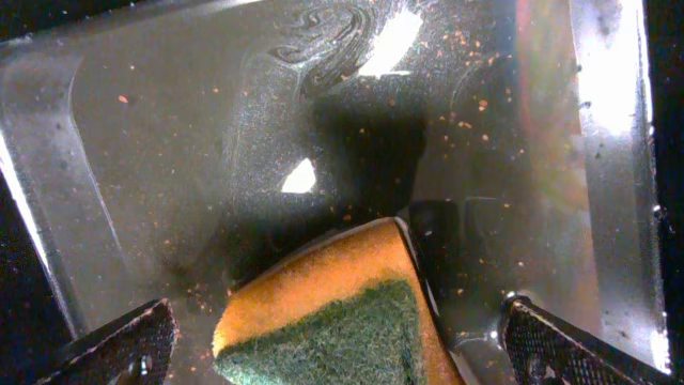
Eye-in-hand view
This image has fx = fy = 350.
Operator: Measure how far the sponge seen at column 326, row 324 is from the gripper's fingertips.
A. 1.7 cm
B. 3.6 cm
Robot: A
